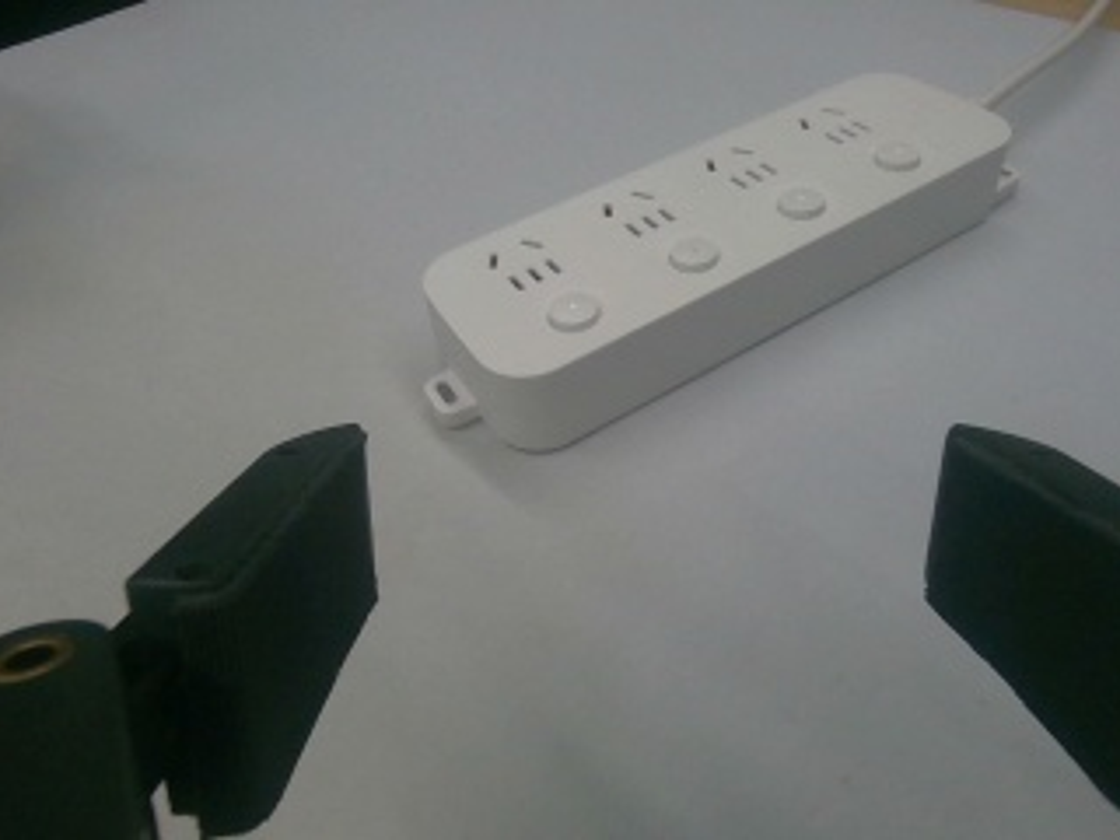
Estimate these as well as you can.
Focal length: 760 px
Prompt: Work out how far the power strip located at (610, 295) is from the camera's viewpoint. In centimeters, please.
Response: 21.9 centimeters.

